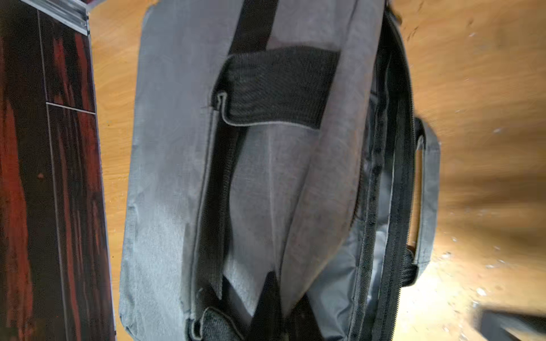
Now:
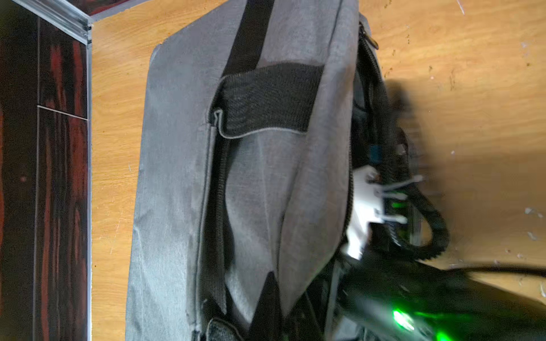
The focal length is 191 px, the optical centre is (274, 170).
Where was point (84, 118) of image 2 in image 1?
[92, 112]
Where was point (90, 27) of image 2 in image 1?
[87, 16]
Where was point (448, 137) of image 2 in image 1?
[490, 109]
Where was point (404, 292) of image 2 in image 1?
moved
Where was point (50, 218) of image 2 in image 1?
[70, 211]
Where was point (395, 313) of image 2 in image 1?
moved
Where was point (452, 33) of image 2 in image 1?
out of view
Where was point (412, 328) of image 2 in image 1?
moved
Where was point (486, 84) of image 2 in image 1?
out of view
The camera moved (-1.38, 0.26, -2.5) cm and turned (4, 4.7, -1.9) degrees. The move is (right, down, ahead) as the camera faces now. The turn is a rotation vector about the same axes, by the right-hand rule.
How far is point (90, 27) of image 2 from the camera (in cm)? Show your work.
Same point in image 1: (87, 16)
Lens distortion: small, but non-square pixels can throw off triangulation
Depth ≈ 39.0 cm
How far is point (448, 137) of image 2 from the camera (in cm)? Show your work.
Same point in image 1: (490, 109)
Lens distortion: small
Corrected for the turn = (490, 109) rotated by (-4, -4.7, 1.9) degrees = (456, 134)
Shift in x = 456 - 448 = 8 px, too small to triangulate
Depth ≈ 22.7 cm
